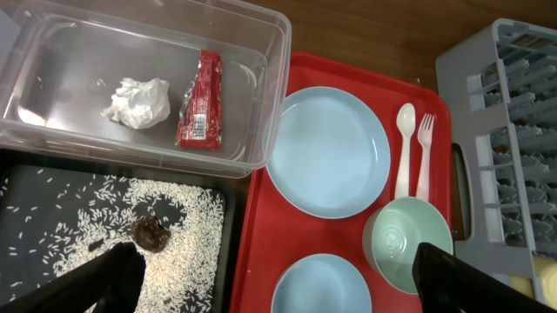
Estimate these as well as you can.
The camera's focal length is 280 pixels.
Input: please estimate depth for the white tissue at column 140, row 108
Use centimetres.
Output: About 30.9 centimetres.
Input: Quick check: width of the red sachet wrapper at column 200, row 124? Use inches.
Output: About 1.8 inches.
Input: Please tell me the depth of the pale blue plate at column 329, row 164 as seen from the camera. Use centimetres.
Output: About 39.7 centimetres.
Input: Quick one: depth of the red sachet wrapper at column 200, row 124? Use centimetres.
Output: About 35.6 centimetres.
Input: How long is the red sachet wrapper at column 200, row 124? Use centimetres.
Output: About 13.2 centimetres.
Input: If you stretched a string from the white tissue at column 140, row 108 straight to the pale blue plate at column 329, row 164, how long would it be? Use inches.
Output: About 9.8 inches.
